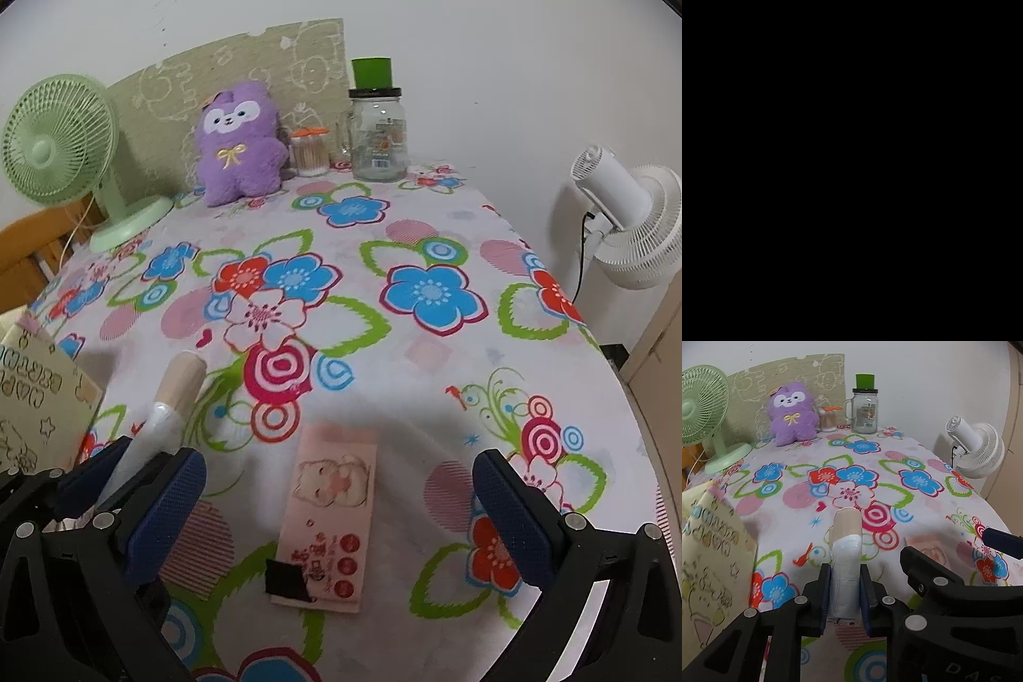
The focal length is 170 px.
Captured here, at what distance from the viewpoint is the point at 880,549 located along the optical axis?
17.2 centimetres

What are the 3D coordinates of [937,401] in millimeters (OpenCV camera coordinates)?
(379, -493, 543)

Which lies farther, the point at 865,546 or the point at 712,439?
the point at 712,439

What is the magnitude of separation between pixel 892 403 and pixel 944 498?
0.492 metres

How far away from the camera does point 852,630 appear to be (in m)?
0.111

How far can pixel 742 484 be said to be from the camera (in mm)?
274

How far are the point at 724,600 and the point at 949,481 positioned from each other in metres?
0.367

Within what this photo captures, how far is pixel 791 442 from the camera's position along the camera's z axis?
410 millimetres

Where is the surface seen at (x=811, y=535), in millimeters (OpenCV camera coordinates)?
(-47, 27, 185)

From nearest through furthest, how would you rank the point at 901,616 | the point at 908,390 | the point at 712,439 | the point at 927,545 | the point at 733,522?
the point at 901,616 → the point at 733,522 → the point at 927,545 → the point at 712,439 → the point at 908,390

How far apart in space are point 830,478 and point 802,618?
0.768 ft

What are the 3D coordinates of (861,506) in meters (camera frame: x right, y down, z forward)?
(0.012, -0.006, 0.219)

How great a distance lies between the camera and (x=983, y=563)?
15.2cm

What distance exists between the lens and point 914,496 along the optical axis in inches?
9.32

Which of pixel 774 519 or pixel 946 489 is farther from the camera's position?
pixel 946 489

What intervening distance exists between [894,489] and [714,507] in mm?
231

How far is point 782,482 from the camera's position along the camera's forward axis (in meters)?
0.266

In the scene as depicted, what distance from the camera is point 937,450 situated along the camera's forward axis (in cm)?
73.1

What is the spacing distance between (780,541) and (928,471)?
288 millimetres

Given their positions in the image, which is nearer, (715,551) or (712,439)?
(715,551)

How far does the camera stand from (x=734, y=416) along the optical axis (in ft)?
1.296

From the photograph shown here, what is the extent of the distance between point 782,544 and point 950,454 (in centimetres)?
92.4

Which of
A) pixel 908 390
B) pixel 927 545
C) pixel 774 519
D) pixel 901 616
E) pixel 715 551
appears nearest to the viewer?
pixel 901 616
